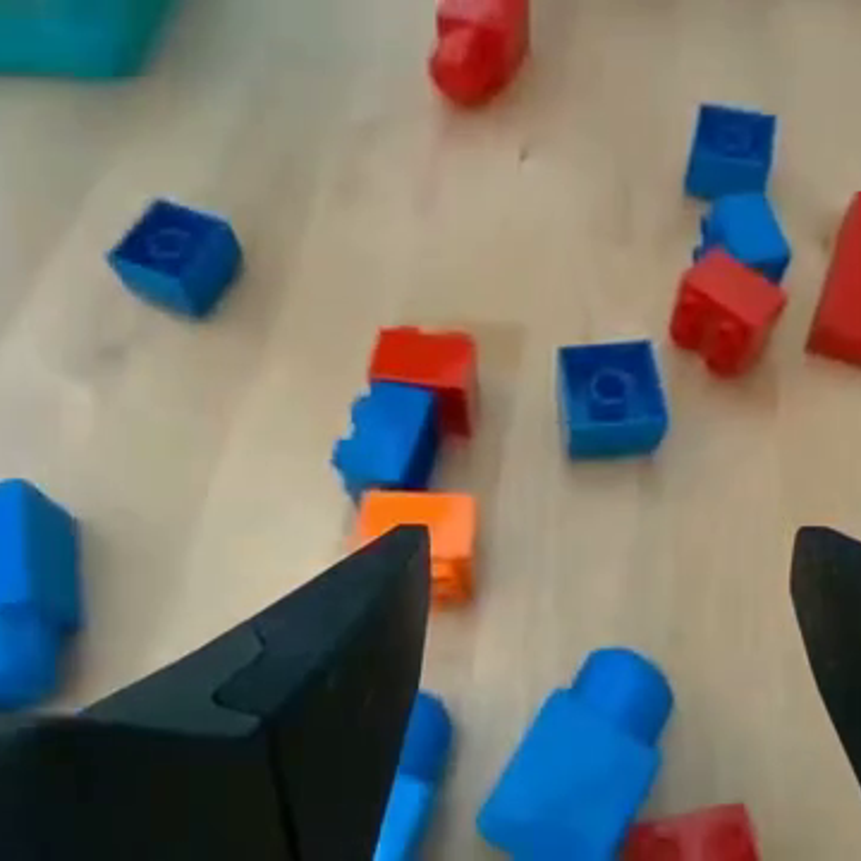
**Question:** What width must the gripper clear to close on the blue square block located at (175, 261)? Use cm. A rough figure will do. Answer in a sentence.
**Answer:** In reality, the blue square block located at (175, 261) is 4 centimeters wide.

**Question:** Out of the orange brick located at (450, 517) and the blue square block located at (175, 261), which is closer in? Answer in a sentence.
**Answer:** Comparing the orange brick located at (450, 517) with the blue square block located at (175, 261), the nearer to the camera is the orange brick.

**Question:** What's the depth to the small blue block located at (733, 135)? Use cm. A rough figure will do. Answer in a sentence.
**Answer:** The small blue block located at (733, 135) has a depth from the camera of 32 centimeters.

